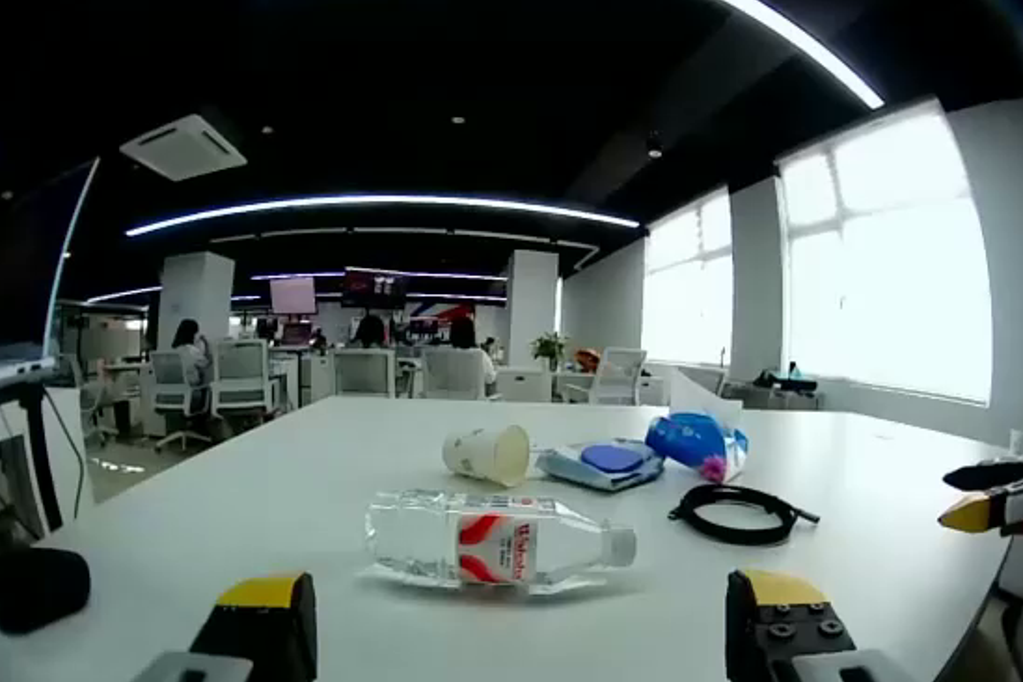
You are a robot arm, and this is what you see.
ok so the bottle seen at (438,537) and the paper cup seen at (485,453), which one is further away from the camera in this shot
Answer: My answer is the paper cup.
